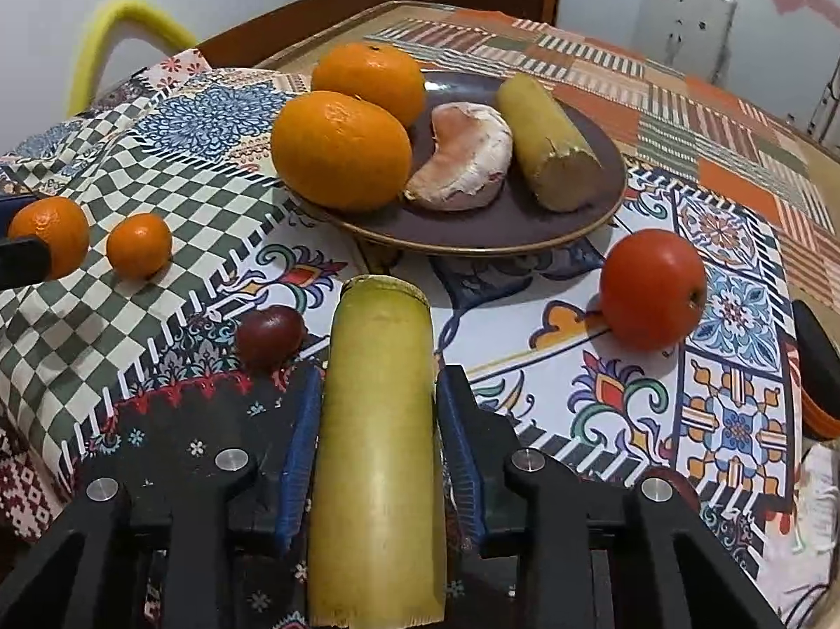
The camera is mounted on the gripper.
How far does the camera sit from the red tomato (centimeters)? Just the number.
13.8
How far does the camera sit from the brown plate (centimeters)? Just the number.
18.9
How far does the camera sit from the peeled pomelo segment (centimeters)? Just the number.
19.8
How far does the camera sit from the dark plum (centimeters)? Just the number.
15.3
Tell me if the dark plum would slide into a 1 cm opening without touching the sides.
no
